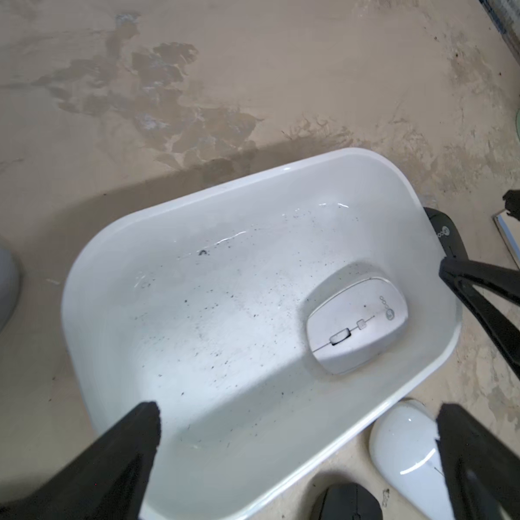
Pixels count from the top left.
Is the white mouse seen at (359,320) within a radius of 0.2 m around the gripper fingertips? yes
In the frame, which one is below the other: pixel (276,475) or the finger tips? pixel (276,475)
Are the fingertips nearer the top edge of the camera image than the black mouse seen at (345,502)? yes
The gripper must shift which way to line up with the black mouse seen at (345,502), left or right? right
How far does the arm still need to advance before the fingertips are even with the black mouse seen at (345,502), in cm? 5.1
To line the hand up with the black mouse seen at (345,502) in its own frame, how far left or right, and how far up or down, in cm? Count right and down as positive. [3.3, 16.2]
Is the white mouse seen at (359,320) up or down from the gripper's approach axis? down
